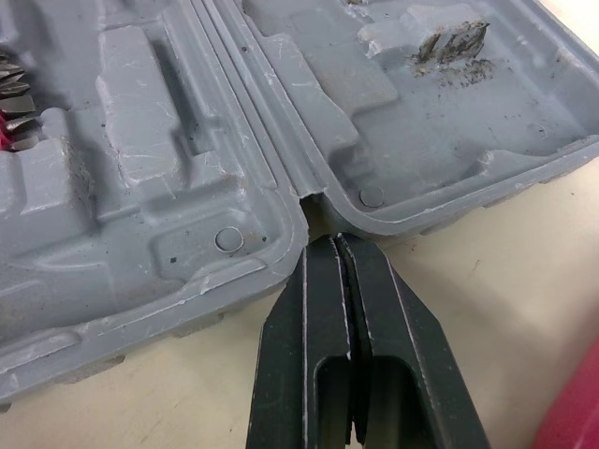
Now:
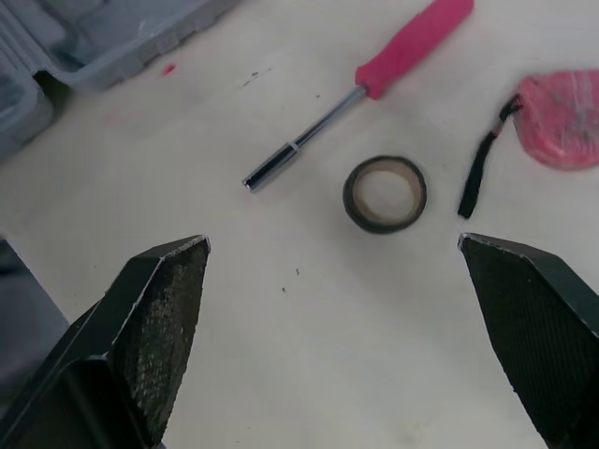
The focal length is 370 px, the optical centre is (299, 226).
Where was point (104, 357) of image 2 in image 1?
on the gripper
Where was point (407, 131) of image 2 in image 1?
out of view
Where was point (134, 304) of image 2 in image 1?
on the gripper
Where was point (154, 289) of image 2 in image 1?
on the gripper
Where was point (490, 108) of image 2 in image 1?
out of view
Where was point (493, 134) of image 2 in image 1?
out of view
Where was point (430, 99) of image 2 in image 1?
out of view
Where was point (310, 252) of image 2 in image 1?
out of view
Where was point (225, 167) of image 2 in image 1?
out of view
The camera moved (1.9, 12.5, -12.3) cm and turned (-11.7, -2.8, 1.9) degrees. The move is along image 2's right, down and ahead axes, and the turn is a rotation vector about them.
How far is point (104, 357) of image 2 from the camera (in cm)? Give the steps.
Same point in image 1: it moves with the camera, so can't triangulate
Estimated depth: about 5.5 cm
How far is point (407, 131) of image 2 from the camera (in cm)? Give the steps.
Same point in image 1: out of view, so can't triangulate
Estimated depth: about 21.7 cm
